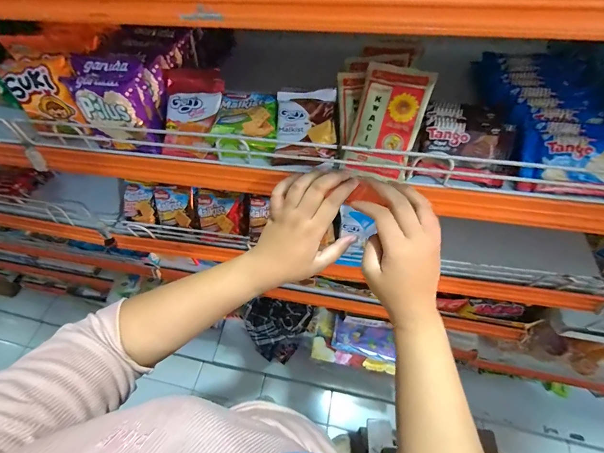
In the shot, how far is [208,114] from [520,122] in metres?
0.374

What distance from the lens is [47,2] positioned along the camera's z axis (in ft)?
0.781

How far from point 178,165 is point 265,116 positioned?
137 mm

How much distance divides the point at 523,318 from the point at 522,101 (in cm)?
47.5

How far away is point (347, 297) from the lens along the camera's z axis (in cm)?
70.6

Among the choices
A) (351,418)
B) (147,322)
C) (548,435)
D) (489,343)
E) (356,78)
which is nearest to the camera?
(147,322)

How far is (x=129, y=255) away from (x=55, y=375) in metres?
0.496

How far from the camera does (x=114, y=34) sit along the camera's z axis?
1.333 feet

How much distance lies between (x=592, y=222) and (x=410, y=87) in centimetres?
26.1

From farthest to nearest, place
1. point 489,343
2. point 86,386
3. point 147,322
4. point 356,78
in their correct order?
point 489,343, point 356,78, point 147,322, point 86,386

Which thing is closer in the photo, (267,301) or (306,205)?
(306,205)

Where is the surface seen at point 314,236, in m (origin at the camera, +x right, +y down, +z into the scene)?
(0.013, 0.012, 0.334)

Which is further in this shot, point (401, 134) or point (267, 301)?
point (267, 301)

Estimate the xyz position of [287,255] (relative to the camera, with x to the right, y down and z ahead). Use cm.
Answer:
(-1.7, 3.4, 33.9)

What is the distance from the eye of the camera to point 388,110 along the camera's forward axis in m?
0.352

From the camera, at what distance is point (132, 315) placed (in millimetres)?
338

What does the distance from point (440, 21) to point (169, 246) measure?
1.791ft

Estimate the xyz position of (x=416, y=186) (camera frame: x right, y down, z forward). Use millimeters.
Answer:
(135, -47, 356)

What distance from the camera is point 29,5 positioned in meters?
0.241

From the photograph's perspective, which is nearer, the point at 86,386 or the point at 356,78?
the point at 86,386

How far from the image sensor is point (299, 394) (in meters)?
1.216

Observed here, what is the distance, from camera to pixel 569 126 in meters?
0.345

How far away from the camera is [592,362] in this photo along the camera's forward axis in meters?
0.837
